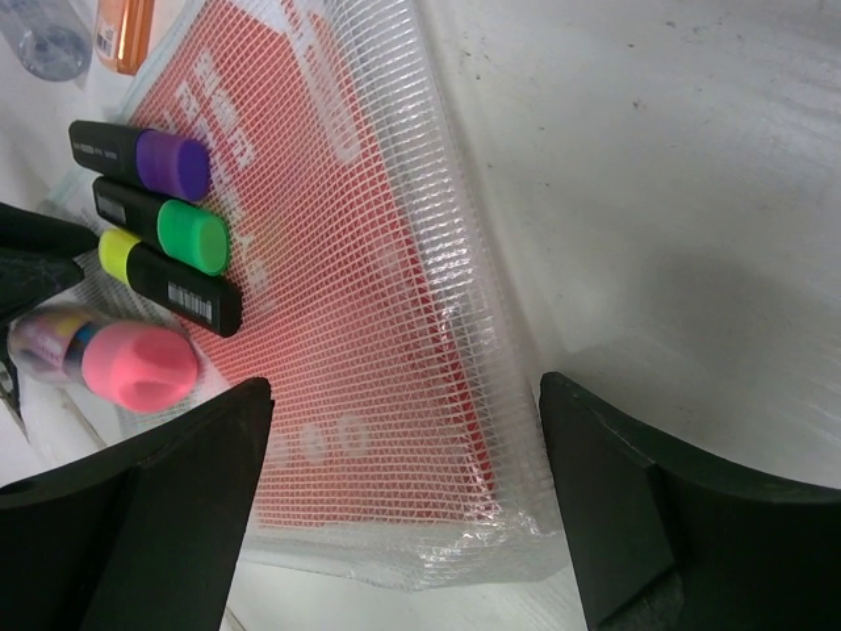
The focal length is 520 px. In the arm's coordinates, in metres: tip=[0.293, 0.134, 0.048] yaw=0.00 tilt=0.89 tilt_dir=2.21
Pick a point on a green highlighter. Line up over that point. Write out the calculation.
Green highlighter: at (181, 230)
Where the gripper would land: (450, 367)
Gap right in the image ≈ -0.125 m
Gap up in the image ≈ 0.043 m
Image right, in the arm's axes = (cos(yaw), sin(yaw)) = (cos(0.00), sin(0.00)) = (1.000, 0.000)
Image up, in the arm's axes = (-sin(yaw), cos(yaw)) = (0.000, 1.000)
Move = gap right × image right + gap up × image up = -0.125 × (1.000, 0.000) + 0.043 × (0.000, 1.000) = (-0.125, 0.043) m
Goal = tip + move = (0.293, 0.134) + (-0.125, 0.043) = (0.168, 0.177) m
Distance to move = √((-0.125)² + 0.043²) = 0.132 m
Lined up before the move (within 0.02 m)? 0.132 ≥ 0.02, so no
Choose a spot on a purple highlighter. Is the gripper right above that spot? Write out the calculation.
Purple highlighter: at (155, 161)
Where the gripper would land: (450, 367)
Gap right in the image ≈ -0.136 m
Gap up in the image ≈ 0.072 m
Image right, in the arm's axes = (cos(yaw), sin(yaw)) = (cos(0.00), sin(0.00)) = (1.000, 0.000)
Image up, in the arm's axes = (-sin(yaw), cos(yaw)) = (0.000, 1.000)
Move = gap right × image right + gap up × image up = -0.136 × (1.000, 0.000) + 0.072 × (0.000, 1.000) = (-0.136, 0.072) m
Goal = tip + move = (0.293, 0.134) + (-0.136, 0.072) = (0.157, 0.206) m
Distance to move = √((-0.136)² + 0.072²) = 0.154 m
Lined up (within 0.02 m)? 0.154 ≥ 0.02, so no
